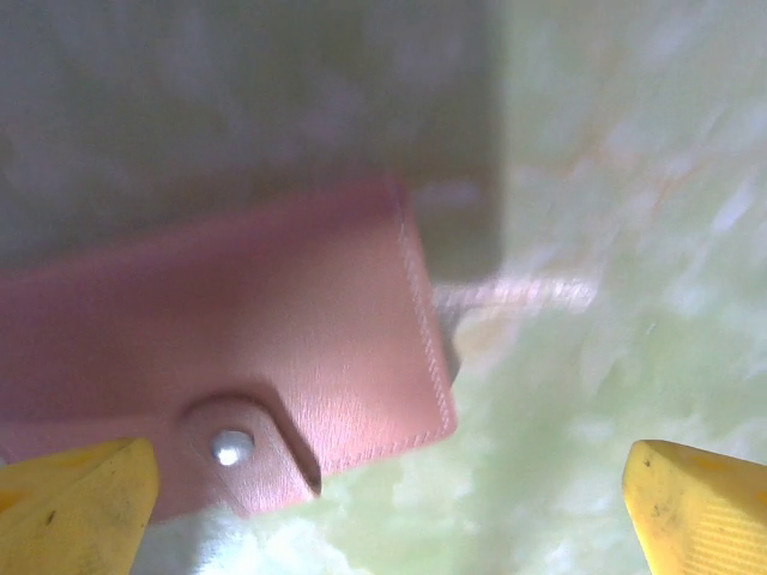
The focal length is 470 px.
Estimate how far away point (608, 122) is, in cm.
11.4
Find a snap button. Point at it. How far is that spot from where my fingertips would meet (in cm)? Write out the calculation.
Where the fingertips would meet: at (388, 434), depth ≈ 9.5 cm
Snap button: at (231, 448), depth ≈ 11.1 cm
Forward = object depth - fingertip depth = 11.1 - 9.5 = 1.6 cm
Right of the fingertips ≈ -3.7 cm
Down from the fingertips ≈ 0.8 cm
Distance = √(forward² + right² + down²) = √(1.6² + (-3.7)² + 0.8²) = 4.1 cm
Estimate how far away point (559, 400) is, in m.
0.148
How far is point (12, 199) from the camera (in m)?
0.101
